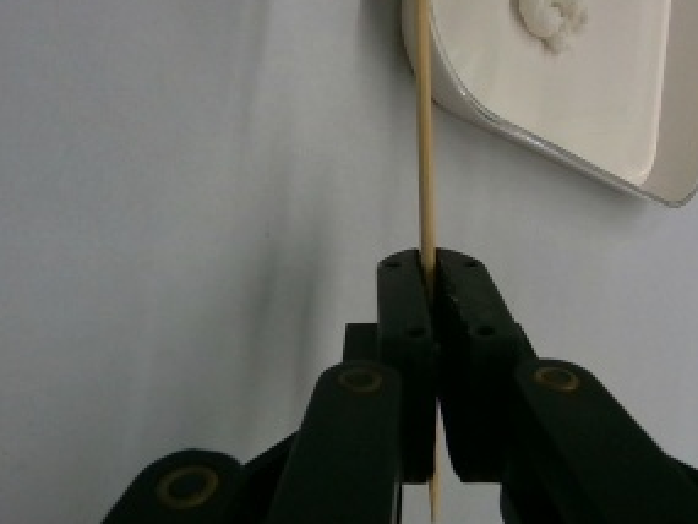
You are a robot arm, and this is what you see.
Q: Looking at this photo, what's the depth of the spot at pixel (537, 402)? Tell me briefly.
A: Close to 2.4in.
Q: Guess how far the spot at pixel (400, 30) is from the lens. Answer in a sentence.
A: It's 5.5in away.
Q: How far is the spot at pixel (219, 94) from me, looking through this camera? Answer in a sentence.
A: Its depth is about 4.5in.
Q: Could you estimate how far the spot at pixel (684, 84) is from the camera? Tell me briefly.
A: 8.2in from the camera.
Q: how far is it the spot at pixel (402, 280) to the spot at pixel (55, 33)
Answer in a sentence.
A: I get 3.0in.
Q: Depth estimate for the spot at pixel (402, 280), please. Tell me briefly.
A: About 3.5in from the camera.
